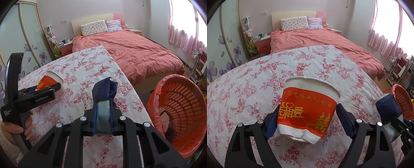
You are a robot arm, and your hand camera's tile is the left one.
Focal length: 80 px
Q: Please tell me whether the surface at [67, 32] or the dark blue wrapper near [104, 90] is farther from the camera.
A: The surface at [67, 32].
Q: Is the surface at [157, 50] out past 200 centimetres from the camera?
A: Nope.
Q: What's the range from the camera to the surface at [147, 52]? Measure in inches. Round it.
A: 30 inches.
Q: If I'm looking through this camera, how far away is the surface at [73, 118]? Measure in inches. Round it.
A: 6 inches.
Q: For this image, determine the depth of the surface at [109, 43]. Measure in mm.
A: 1131 millimetres.
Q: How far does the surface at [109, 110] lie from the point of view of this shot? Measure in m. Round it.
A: 0.09 metres.
